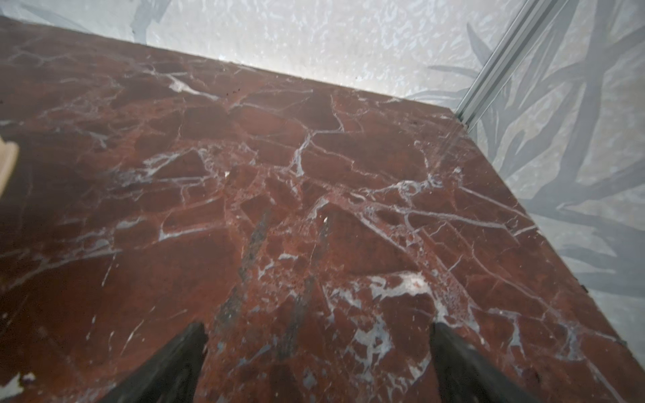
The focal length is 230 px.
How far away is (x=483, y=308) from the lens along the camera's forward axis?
0.590ft

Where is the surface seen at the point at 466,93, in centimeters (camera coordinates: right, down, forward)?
(29.5, -19.8, 43.8)

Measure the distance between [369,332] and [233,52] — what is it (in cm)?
44.1

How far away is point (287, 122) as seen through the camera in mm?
290

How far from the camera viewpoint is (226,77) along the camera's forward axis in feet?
1.094

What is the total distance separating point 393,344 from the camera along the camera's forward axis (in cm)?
15.1

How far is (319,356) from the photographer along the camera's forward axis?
0.139 meters

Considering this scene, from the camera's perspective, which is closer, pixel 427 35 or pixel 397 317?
pixel 397 317

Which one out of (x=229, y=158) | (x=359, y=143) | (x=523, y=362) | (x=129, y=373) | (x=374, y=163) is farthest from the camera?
(x=359, y=143)

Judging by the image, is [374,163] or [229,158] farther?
[374,163]

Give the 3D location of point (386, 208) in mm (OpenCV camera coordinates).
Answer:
(73, 5, 229)

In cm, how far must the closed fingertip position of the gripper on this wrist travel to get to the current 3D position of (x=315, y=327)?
6.0

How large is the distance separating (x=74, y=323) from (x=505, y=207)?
1.280 ft

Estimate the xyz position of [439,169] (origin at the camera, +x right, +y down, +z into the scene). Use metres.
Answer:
(0.160, -0.040, 0.291)

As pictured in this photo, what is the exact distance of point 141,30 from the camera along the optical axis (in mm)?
370

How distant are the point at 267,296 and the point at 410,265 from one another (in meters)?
0.120

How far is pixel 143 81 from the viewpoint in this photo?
0.945ft

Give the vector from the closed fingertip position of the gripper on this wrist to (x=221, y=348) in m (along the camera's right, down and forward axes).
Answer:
(-0.053, 0.029, 0.038)

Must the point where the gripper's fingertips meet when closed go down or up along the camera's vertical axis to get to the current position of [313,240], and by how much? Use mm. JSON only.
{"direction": "up", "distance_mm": 21}

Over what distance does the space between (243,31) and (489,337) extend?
0.479 m

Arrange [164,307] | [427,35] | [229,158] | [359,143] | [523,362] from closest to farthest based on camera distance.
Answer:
[164,307], [523,362], [229,158], [359,143], [427,35]

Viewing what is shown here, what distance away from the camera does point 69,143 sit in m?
0.204

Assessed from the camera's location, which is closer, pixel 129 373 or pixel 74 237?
pixel 129 373

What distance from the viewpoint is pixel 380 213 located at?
223 millimetres

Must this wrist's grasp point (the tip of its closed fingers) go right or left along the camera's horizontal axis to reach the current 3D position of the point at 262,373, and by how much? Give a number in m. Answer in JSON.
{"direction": "left", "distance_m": 0.028}

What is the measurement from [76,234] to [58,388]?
0.089m
